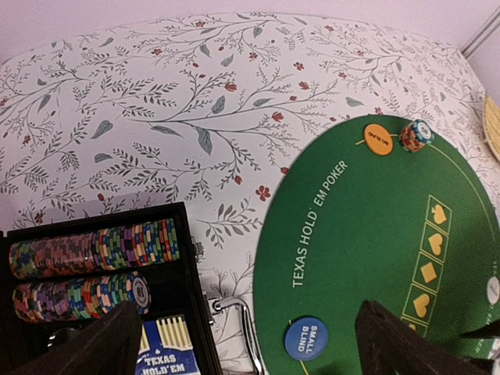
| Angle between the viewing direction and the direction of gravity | 21 deg |
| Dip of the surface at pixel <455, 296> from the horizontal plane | 0 deg |
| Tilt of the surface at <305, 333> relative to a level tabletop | 1 deg |
